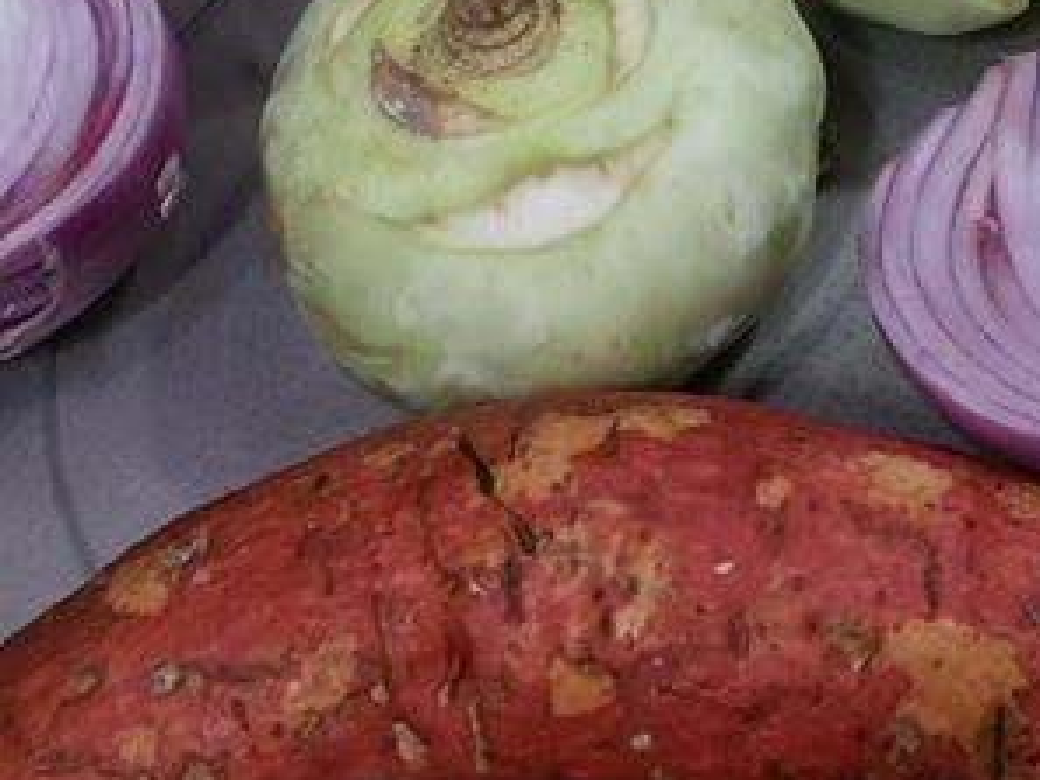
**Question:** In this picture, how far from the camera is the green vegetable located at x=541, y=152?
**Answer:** Around 20.7 in

